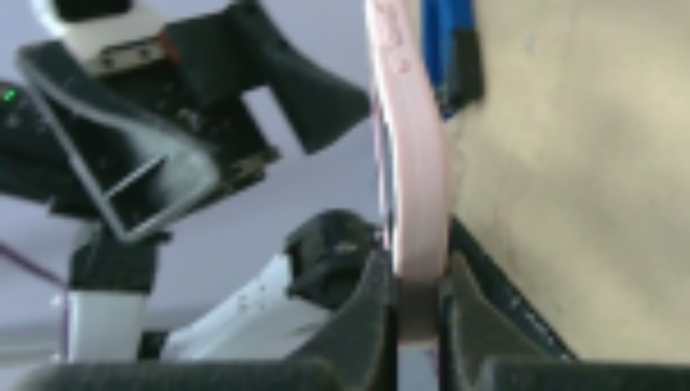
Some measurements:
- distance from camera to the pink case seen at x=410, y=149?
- It's 10.6 centimeters away.
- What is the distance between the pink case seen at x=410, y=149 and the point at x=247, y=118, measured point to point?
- About 24.8 centimeters, straight-line.
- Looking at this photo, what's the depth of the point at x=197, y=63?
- Maybe 32.1 centimeters.
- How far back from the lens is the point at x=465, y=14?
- It's about 45.8 centimeters away.
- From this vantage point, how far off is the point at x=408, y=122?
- Roughly 10.7 centimeters.
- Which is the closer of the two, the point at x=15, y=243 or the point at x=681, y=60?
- That would be the point at x=681, y=60.
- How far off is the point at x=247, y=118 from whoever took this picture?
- 34.0 centimeters or so.
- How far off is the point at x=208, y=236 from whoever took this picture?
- I'd say 80.7 centimeters.
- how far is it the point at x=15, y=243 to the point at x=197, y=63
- Somewhere around 57.1 centimeters.
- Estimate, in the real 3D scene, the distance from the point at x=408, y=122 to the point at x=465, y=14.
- It comes to 38.9 centimeters.
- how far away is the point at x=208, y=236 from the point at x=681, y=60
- About 68.1 centimeters.
